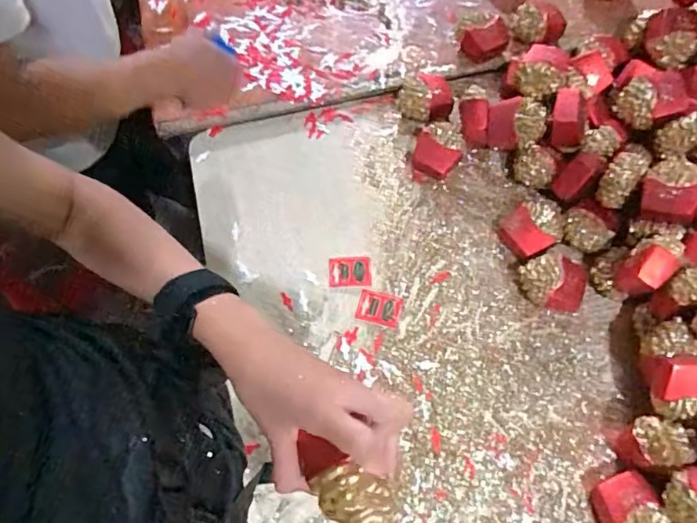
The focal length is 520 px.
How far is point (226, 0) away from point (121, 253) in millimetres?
737

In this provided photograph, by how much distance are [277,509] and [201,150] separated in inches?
21.32

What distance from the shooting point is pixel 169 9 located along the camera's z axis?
954mm

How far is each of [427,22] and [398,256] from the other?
17.46 inches

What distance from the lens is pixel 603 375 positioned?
67.8 cm

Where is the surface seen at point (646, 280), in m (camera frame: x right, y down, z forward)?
(0.353, 0.023, 0.620)

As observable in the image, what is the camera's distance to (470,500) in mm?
623

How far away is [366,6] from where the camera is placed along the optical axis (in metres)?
0.941

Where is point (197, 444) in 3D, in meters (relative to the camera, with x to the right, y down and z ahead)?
(-0.116, 0.140, 0.391)

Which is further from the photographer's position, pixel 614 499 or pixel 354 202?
pixel 354 202

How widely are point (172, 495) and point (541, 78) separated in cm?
73.7

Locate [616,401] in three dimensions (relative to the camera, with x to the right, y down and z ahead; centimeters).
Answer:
(34.5, 18.0, 66.6)

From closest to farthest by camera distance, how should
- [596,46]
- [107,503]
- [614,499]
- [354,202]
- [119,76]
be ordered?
[107,503]
[614,499]
[119,76]
[354,202]
[596,46]

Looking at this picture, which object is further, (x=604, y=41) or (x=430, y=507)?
(x=604, y=41)

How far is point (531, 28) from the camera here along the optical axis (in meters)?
0.868

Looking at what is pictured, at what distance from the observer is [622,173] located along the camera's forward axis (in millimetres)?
695

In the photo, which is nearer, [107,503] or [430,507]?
[107,503]

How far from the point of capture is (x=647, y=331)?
0.652 m

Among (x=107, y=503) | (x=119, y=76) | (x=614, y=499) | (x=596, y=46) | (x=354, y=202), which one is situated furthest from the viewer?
(x=596, y=46)

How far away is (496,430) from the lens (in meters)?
0.650

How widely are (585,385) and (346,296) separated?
0.335 m

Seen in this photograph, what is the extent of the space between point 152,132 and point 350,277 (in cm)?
40.2

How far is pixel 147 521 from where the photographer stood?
330mm
